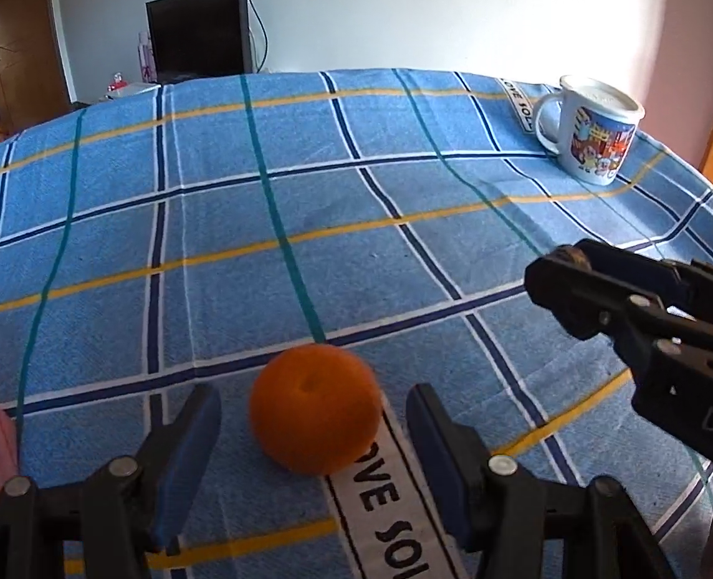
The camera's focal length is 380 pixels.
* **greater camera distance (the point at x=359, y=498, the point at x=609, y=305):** point at x=359, y=498
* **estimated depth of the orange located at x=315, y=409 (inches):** 4.5
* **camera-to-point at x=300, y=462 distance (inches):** 4.4
